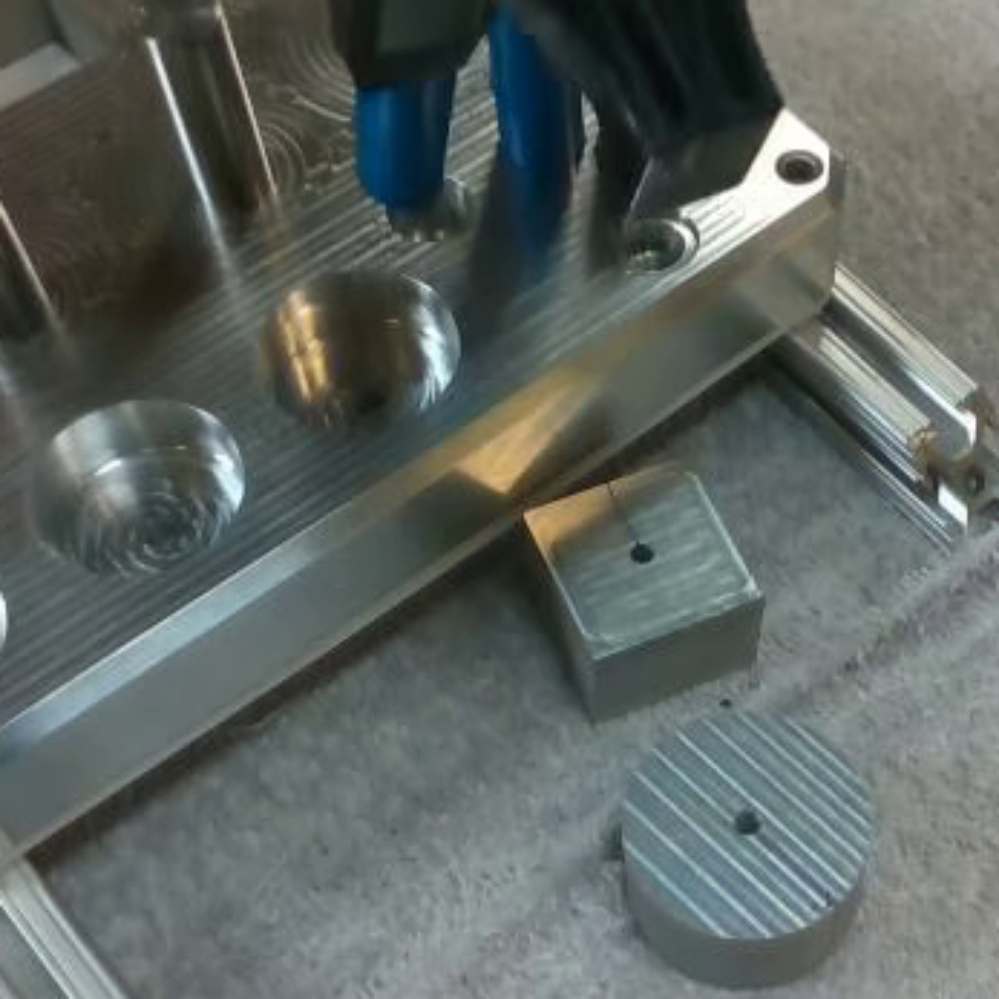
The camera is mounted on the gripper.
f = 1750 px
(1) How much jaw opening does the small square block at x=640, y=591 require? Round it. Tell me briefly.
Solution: Close to 0.04 m.
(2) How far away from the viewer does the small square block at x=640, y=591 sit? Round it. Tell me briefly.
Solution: Its depth is about 0.36 m.
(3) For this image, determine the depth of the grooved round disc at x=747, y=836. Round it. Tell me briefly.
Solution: 0.34 m, roughly.
